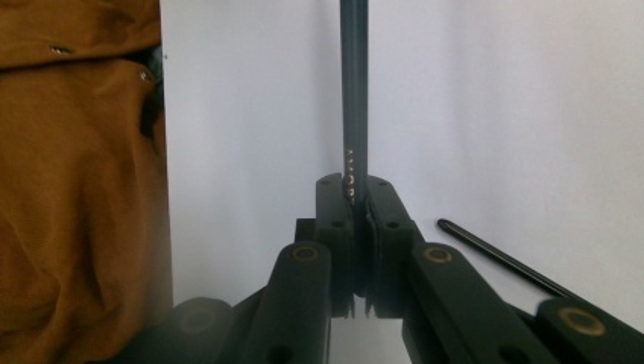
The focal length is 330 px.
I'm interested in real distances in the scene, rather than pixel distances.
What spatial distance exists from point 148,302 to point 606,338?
26.8 centimetres

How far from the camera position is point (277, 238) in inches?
6.59

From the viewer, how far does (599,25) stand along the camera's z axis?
15.6 cm

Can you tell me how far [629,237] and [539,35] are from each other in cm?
10.1

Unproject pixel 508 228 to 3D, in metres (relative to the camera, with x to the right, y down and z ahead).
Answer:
(0.085, 0.021, 0.149)

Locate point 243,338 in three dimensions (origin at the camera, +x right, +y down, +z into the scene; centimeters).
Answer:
(-1.4, 2.8, 5.9)

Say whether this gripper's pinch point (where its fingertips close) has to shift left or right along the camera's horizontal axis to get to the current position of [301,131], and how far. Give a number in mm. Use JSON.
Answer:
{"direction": "left", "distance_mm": 19}

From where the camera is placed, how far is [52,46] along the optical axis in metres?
0.234

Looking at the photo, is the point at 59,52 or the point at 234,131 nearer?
the point at 234,131

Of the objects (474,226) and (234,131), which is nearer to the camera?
(474,226)

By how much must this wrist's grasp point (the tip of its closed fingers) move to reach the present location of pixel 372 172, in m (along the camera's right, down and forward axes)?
(0.017, -0.011, 0.053)

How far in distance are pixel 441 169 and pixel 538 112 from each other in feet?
0.171

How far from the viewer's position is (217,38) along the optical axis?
0.192m

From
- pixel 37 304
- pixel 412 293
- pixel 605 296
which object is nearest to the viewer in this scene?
pixel 412 293

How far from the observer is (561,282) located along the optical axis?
142 millimetres

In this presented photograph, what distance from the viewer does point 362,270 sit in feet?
0.293

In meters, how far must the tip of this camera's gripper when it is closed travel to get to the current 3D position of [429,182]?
0.064

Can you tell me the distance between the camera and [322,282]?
62 millimetres

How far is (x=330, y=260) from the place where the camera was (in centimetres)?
6.9

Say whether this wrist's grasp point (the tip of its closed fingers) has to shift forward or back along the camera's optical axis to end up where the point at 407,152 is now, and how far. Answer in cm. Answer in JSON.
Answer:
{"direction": "forward", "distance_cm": 5.1}

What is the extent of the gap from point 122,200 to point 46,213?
44 millimetres

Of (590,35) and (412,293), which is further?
(590,35)

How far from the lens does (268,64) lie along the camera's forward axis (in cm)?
18.4

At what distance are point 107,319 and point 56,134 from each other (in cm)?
13.9

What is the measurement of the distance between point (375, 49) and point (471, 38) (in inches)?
1.89

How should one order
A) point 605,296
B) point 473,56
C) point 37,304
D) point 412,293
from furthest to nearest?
point 37,304 → point 473,56 → point 605,296 → point 412,293

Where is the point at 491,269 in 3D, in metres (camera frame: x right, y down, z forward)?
(0.077, 0.040, 0.148)
